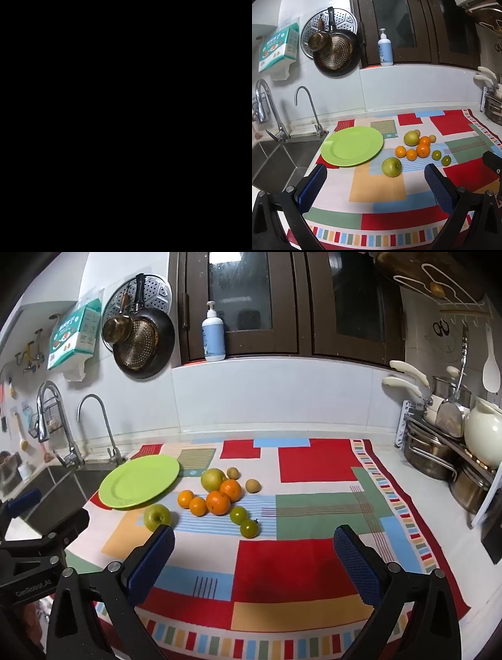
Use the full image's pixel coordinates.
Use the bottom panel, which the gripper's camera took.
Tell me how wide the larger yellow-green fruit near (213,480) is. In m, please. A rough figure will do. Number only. 0.04
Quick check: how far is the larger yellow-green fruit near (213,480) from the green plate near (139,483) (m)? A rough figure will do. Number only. 0.21
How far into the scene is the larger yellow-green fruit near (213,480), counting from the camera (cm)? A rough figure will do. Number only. 36
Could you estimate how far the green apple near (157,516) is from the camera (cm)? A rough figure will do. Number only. 27
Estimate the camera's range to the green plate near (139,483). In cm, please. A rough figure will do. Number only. 41
